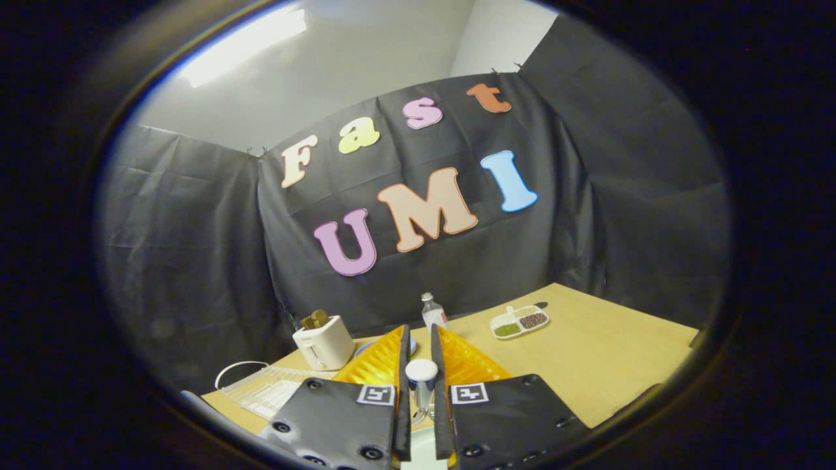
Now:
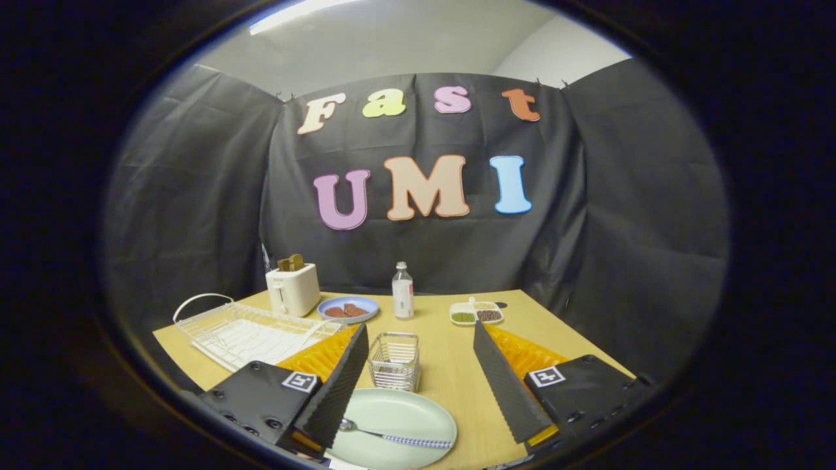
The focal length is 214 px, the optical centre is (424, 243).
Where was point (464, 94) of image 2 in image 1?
[431, 104]
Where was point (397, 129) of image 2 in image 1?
[379, 158]
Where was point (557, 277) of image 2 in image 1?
[587, 258]
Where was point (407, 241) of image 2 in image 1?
[426, 269]
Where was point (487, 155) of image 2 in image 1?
[476, 158]
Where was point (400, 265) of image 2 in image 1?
[425, 297]
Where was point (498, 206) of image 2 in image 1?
[504, 206]
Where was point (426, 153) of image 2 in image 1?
[415, 175]
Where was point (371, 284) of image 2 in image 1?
[402, 320]
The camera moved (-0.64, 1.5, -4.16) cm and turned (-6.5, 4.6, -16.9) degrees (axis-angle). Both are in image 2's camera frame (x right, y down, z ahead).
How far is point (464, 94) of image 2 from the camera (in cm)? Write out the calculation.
Same point in image 1: (431, 104)
Lens distortion: too large to triangulate
Depth by eye ≈ 87.8 cm
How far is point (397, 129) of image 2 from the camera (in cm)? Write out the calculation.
Same point in image 1: (379, 158)
Lens distortion: too large to triangulate
Depth by eye ≈ 91.3 cm
